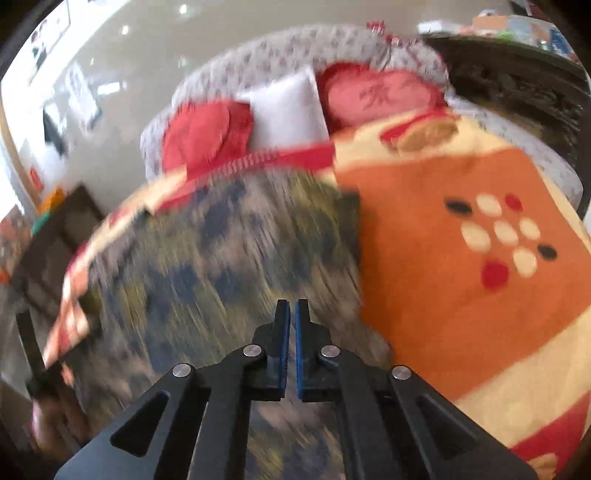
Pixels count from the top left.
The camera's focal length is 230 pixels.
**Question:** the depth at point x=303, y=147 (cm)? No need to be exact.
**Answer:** It's 31 centimeters away.

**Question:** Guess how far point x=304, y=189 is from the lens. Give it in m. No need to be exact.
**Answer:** 0.20 meters.

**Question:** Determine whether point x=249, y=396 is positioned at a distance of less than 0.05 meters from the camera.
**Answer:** No

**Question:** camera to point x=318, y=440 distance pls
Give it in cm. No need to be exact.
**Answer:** Somewhere near 10 centimeters.

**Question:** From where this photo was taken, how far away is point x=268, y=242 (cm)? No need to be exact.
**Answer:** That's 18 centimeters.

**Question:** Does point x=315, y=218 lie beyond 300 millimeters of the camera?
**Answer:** No

